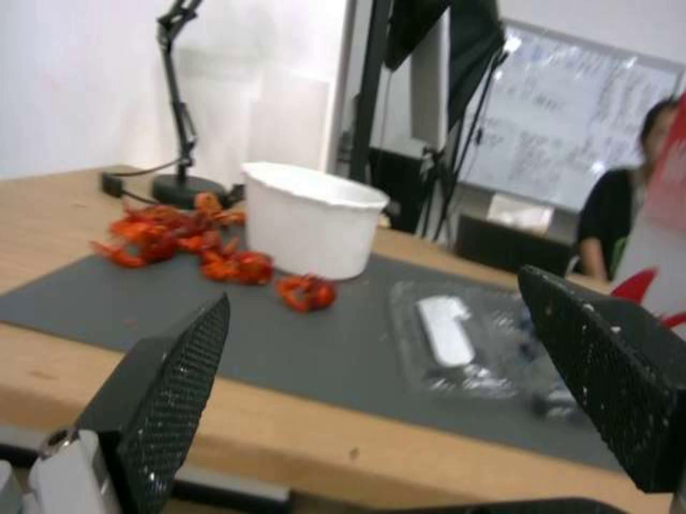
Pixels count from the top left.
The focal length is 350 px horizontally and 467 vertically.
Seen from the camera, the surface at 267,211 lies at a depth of 0.46 m.
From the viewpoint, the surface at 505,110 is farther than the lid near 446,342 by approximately 2.11 m.
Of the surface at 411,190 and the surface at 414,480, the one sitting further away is the surface at 411,190.
